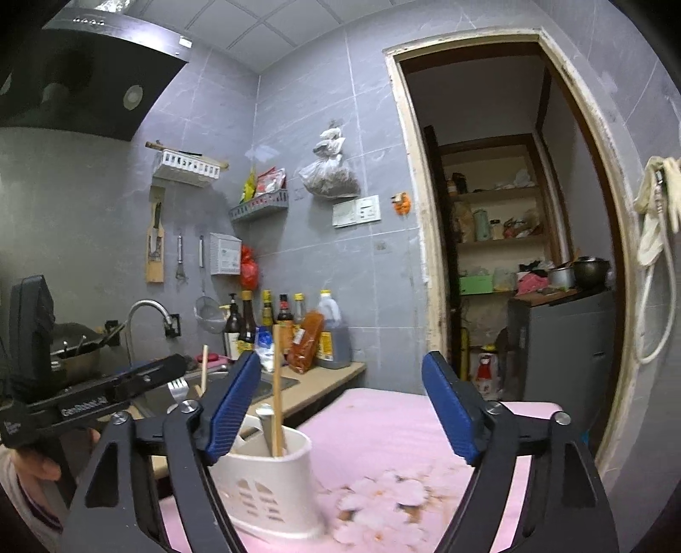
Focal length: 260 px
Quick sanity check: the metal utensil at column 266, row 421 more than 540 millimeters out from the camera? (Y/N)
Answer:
N
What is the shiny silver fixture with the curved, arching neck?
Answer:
a sink faucet
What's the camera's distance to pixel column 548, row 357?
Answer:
Relative to the camera, pixel column 548, row 357 sits at a depth of 795 millimeters.
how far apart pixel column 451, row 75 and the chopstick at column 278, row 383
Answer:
A string stretched from pixel column 451, row 75 to the chopstick at column 278, row 383 would measure 2191 millimeters.
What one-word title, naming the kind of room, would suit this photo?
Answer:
Kitchen
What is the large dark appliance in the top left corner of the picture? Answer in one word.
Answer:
Hood
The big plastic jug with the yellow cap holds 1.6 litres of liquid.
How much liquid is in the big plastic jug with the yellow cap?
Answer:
It holds 1.6 litres of liquid.
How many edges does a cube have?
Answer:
twelve edges
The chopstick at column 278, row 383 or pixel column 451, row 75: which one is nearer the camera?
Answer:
Between the chopstick at column 278, row 383 and pixel column 451, row 75, the one closer to the camera is the chopstick at column 278, row 383.
